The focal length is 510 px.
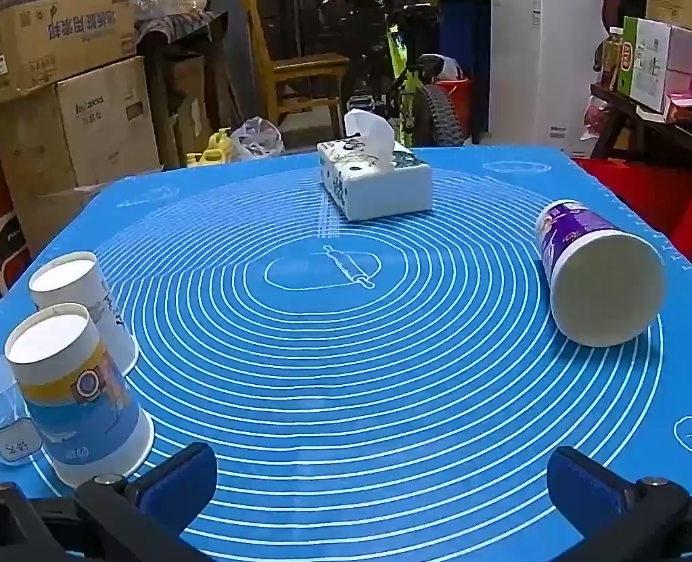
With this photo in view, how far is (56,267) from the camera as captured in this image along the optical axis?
30.6 centimetres

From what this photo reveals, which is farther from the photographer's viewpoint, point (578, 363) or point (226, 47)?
point (226, 47)

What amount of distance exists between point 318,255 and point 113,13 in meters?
1.08

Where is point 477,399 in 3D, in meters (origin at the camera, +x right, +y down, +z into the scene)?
(0.076, 0.068, 0.281)

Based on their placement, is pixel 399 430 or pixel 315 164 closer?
pixel 399 430

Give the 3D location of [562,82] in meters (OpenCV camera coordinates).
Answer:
(0.665, -0.643, 1.405)

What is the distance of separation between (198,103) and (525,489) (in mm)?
1827

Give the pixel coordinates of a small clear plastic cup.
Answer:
(5, 414)

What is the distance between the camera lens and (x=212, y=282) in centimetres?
42.5

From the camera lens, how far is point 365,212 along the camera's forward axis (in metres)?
0.50

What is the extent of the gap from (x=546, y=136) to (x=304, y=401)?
1507 millimetres

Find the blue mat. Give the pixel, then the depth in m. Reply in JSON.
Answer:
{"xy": [384, 401], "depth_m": 0.287}

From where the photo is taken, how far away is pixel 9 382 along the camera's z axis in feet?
0.83

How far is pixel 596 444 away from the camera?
0.24 meters

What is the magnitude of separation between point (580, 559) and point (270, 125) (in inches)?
82.08

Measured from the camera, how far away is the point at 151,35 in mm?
1204

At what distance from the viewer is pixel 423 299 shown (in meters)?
0.38

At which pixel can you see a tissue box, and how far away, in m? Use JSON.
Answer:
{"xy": [374, 178], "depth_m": 0.482}

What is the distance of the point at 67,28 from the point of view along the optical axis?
35.78 inches

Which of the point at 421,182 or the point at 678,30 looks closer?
the point at 421,182
